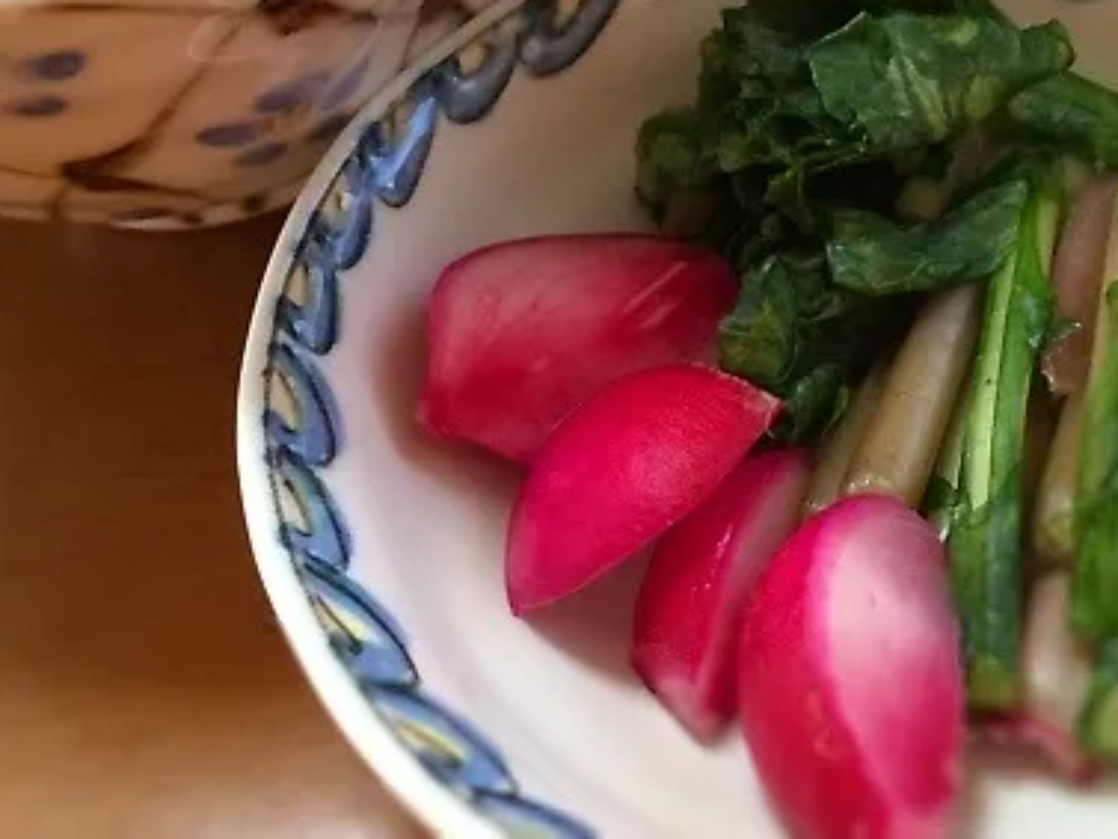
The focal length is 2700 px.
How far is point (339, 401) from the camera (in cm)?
20.8
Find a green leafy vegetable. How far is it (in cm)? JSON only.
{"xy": [1003, 449], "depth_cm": 20.4}
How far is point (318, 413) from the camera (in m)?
0.205
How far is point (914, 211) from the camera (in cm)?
21.9
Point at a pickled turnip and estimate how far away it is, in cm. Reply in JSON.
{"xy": [559, 330], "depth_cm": 21.4}
